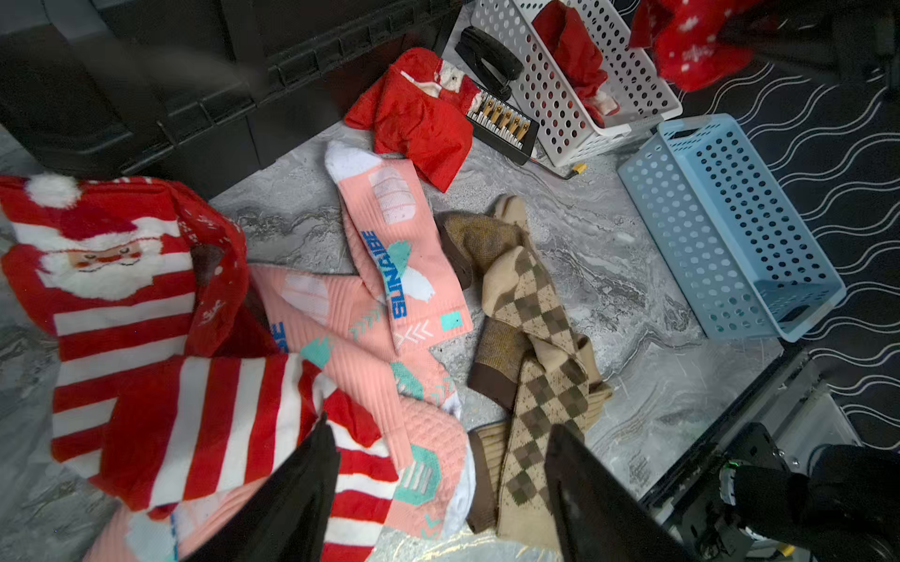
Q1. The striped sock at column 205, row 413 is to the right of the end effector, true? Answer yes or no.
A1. No

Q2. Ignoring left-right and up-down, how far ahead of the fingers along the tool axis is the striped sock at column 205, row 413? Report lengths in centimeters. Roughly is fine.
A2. 6 centimeters in the pointing direction.

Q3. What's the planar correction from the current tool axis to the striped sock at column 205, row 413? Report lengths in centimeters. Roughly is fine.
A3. Move 14 centimeters to the left and 6 centimeters down.

